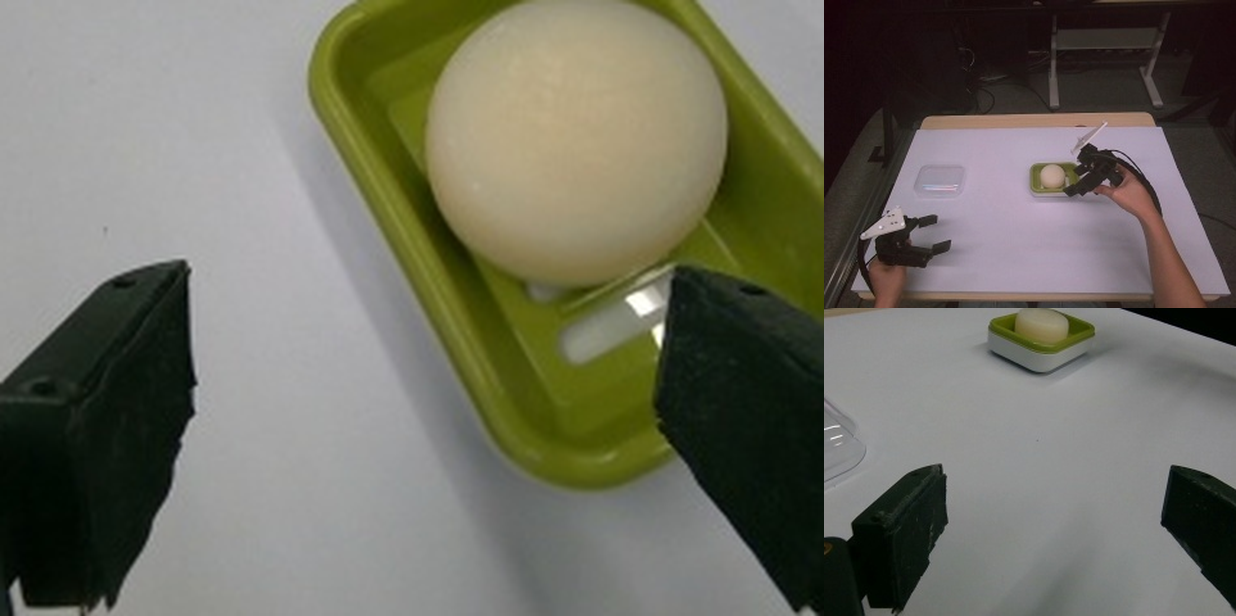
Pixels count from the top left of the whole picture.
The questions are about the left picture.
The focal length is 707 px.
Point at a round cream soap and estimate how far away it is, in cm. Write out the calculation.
Position in the image: (572, 137)
Opposite edges: (430, 116), (721, 164)
Size in pixels = √((721 - 430)² + (164 - 116)²) = 295 px
True size ≈ 6.3 cm
Depth = focal length × true size / size in pixels = 707 × 6.3 / 295 = 15.1 cm
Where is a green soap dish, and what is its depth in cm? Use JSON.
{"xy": [374, 72], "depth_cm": 19.0}
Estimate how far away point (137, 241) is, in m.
0.207
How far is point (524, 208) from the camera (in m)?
0.148
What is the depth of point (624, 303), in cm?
17.7
